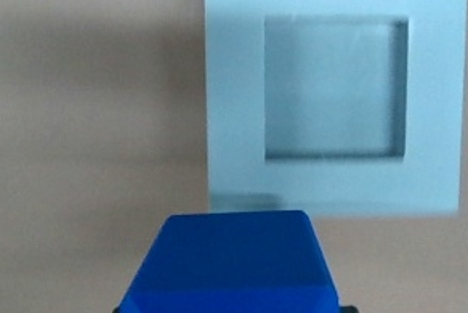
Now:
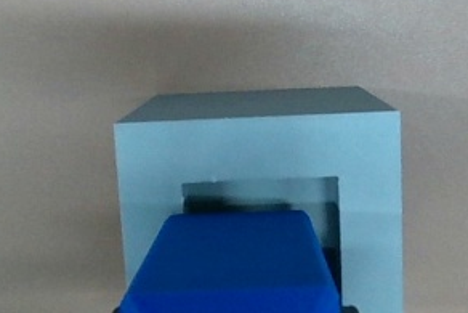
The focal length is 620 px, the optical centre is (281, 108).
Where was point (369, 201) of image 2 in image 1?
[437, 48]
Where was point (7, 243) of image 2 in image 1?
[69, 114]
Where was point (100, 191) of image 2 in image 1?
[161, 67]
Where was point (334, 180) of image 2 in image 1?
[404, 28]
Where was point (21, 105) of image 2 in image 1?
out of view
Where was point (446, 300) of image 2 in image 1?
out of view
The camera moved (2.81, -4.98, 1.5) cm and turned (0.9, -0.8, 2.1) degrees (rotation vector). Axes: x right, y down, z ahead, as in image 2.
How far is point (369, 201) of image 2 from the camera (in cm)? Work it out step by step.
Match in image 1: (437, 48)
Lens distortion: small
With the camera's turn undone = (437, 48) rotated by (-0.9, 0.8, -2.1) degrees = (444, 52)
Parallax in y = 52 - 201 = -149 px
Pixels from centre = 52 - 108 = -56 px
Depth = (focal length × move down - pixels from centre × move ahead) / parallax = (620 × (-4.98) - (-56) × 1.5) / (-149) = (-3087.6 - (-84)) / (-149) = -3003.6 / (-149) = 20.2 cm
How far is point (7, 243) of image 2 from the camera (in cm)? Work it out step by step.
Match in image 1: (69, 114)
Lens distortion: small
With the camera's turn undone = (69, 114) rotated by (-0.9, 0.8, -2.1) degrees = (79, 131)
Parallax in y = 131 - 243 = -112 px
Pixels from centre = 131 - 108 = 23 px
Depth = (focal length × move down - pixels from centre × move ahead) / parallax = (620 × (-4.98) - 23 × 1.5) / (-112) = (-3087.6 - 34.5) / (-112) = -3122.1 / (-112) = 27.9 cm
